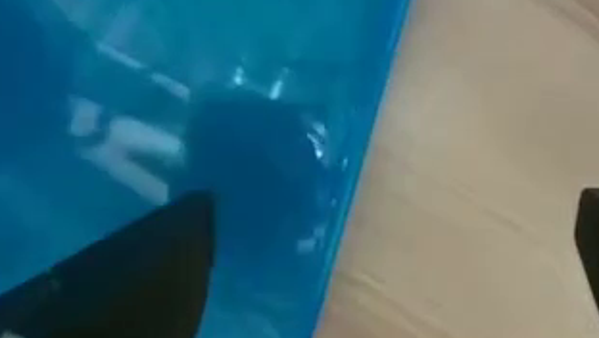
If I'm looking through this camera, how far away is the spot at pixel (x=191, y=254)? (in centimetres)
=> 9.4 cm
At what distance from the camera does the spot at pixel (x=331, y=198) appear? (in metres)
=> 0.146 m
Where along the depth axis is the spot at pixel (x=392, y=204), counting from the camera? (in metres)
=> 0.145 m
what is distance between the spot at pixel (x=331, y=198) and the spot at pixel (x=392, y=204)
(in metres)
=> 0.014 m
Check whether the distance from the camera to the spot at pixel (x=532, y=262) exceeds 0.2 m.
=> no
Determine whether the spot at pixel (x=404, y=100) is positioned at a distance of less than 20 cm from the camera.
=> yes
